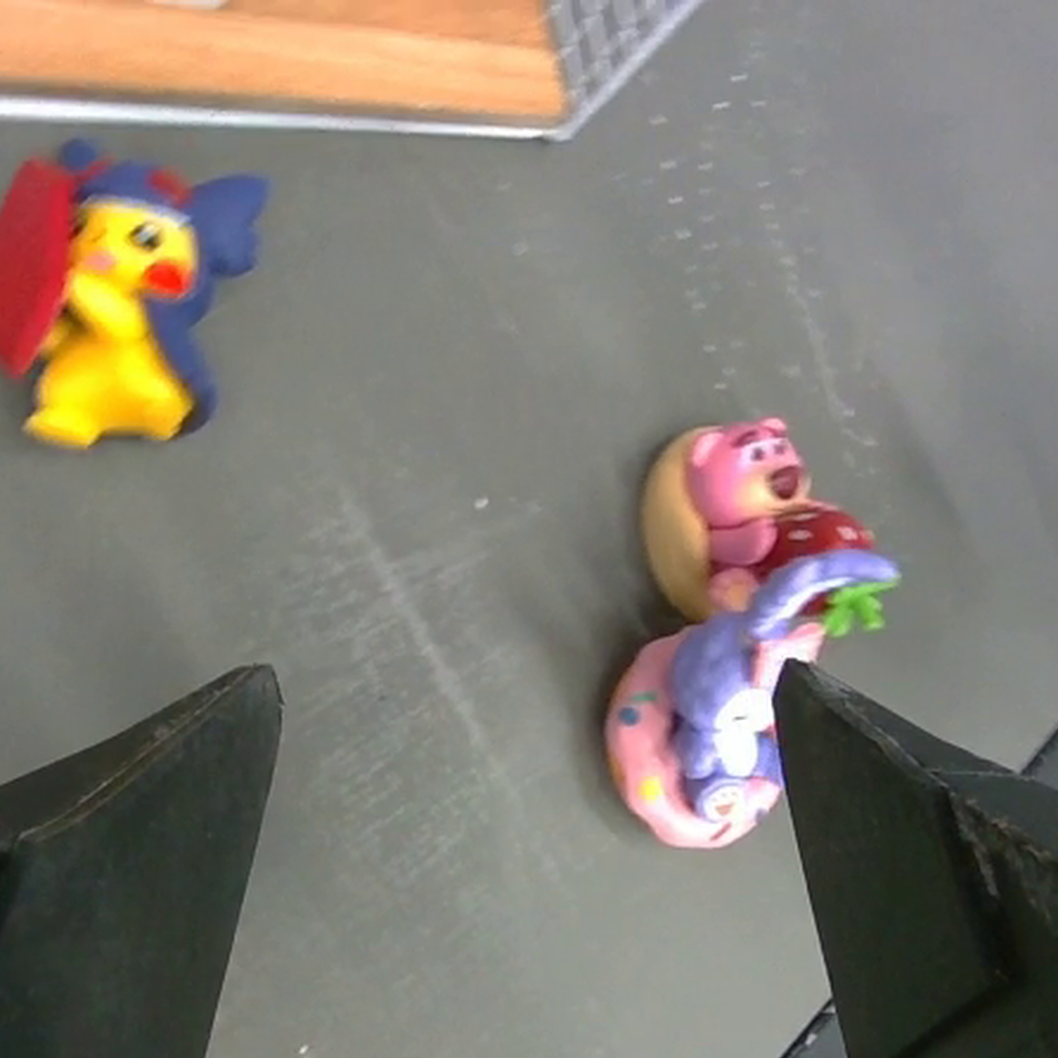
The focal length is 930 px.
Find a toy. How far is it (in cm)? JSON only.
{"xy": [102, 259], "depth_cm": 18.3}
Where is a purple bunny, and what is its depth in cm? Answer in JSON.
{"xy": [723, 715], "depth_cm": 23.4}
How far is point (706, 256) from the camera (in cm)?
30.7
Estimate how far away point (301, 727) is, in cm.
22.4
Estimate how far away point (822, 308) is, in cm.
33.1
